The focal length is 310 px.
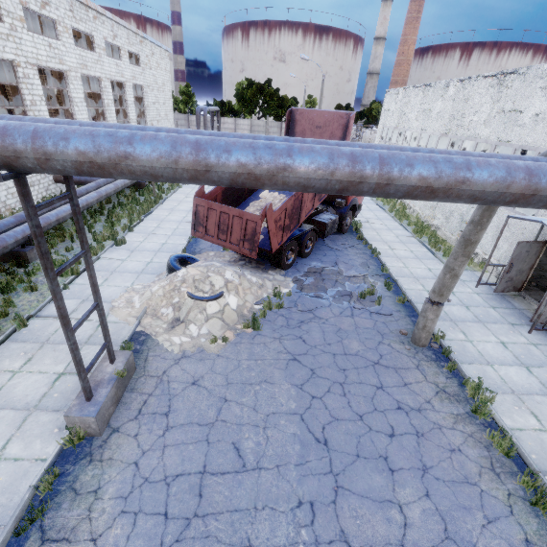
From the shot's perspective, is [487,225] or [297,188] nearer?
[297,188]

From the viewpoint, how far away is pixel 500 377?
26.4 ft

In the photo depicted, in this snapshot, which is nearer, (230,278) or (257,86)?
(230,278)

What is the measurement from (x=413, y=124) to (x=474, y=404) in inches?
843

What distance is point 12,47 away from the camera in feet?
51.6

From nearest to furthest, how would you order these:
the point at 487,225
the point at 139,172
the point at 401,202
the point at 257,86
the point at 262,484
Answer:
the point at 139,172 → the point at 262,484 → the point at 487,225 → the point at 401,202 → the point at 257,86

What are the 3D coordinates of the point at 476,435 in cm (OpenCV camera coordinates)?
(433, 345, 647)

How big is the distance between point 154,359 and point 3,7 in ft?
63.9

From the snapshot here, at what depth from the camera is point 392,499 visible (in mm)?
5237

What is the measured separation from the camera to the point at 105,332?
248 inches

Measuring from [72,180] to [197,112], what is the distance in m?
43.6

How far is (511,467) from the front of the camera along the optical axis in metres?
5.89

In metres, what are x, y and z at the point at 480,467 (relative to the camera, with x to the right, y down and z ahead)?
(3.99, 3.76, 5.85)

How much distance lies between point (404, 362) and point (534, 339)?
4879 millimetres

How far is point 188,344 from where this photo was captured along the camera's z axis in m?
8.21

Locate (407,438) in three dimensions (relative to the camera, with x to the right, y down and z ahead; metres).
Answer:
(2.78, 3.42, 6.30)

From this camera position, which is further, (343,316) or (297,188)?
(343,316)

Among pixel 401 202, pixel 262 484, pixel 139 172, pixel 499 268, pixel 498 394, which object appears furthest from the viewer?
pixel 401 202

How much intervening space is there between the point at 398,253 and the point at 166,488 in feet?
44.5

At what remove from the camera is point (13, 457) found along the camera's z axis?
5408 millimetres

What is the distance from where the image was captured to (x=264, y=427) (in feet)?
20.6

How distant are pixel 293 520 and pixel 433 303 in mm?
6328

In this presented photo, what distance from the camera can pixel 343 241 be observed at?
15995 millimetres
